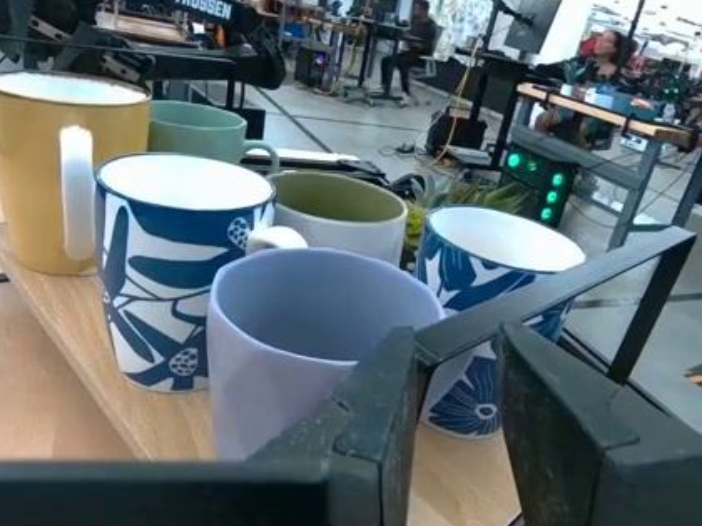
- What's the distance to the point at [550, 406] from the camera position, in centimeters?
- 7 cm.
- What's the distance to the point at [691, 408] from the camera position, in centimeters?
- 218 cm.
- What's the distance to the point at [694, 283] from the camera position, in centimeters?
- 345 cm.
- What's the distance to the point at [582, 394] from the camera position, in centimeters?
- 7 cm.
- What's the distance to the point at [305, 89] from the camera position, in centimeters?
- 593 cm.
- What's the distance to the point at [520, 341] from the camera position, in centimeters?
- 9 cm.
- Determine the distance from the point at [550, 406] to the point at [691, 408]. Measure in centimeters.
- 261 cm.
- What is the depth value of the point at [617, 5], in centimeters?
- 398 cm.
